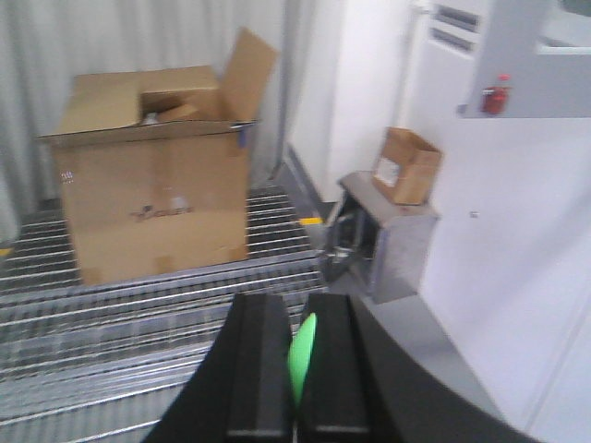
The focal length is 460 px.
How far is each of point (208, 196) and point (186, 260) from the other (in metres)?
0.234

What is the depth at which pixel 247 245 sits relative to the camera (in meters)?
1.554

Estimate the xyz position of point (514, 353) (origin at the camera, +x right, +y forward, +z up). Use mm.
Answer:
(594, 1244, -397)

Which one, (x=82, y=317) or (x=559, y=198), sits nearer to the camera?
(x=559, y=198)

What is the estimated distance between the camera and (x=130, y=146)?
1.161m

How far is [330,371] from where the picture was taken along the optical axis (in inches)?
3.34

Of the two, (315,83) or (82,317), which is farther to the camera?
(315,83)

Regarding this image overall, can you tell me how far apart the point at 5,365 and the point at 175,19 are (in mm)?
1214

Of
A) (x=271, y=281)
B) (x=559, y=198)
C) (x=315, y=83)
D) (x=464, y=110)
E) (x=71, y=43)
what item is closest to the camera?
(x=464, y=110)

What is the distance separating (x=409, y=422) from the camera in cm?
6.5

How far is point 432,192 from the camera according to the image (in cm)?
156.8

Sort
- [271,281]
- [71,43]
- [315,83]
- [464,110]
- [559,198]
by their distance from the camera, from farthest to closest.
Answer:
[315,83], [71,43], [271,281], [559,198], [464,110]

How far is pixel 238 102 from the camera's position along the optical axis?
138.7cm

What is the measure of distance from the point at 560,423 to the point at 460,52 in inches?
40.33

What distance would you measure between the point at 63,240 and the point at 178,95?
0.621 metres

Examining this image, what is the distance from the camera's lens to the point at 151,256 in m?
1.358

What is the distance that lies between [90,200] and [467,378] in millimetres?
1218

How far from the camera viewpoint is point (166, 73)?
1673mm

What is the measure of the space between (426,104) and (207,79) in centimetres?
77.3

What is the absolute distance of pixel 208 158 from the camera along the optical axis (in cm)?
125.2

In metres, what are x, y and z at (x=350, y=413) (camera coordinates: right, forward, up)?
(0.009, 0.075, -0.034)

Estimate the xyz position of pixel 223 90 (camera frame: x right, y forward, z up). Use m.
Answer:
(-0.247, 1.570, 0.399)

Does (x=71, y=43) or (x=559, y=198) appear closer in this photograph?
(x=559, y=198)
